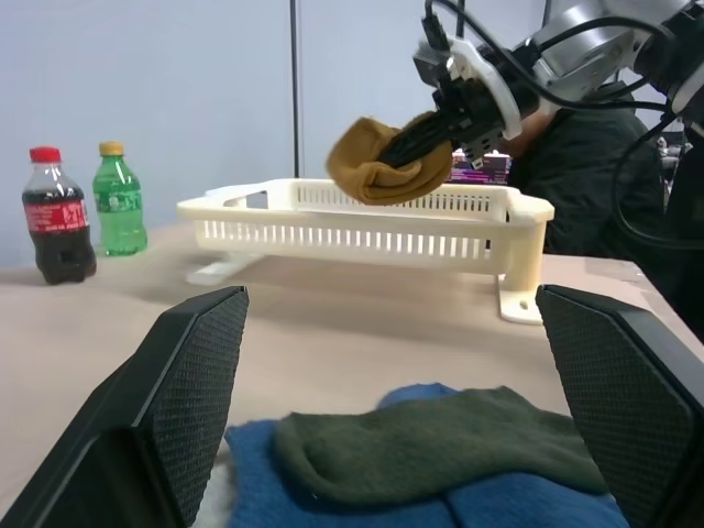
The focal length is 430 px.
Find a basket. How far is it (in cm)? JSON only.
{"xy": [364, 227], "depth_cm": 37.7}
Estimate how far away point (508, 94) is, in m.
0.315
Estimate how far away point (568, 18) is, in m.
0.304
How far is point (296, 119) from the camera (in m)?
1.126
